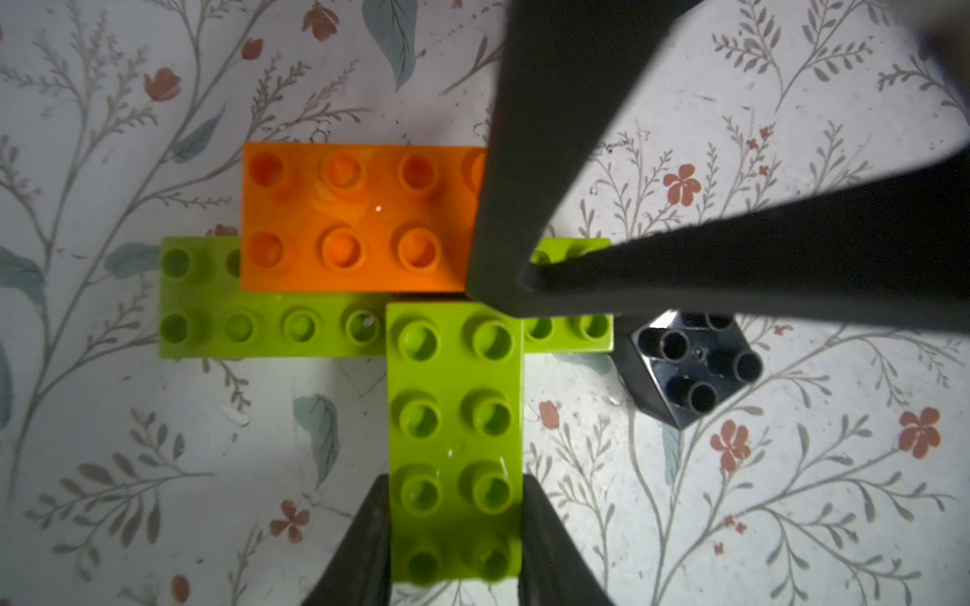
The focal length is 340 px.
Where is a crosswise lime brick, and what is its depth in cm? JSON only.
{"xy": [454, 410], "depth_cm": 7.7}
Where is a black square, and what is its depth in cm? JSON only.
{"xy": [693, 361], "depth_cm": 9.8}
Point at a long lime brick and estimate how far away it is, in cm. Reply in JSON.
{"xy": [273, 325], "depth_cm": 8.5}
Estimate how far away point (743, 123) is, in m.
0.12
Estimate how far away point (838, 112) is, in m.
0.12
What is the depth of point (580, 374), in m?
0.11
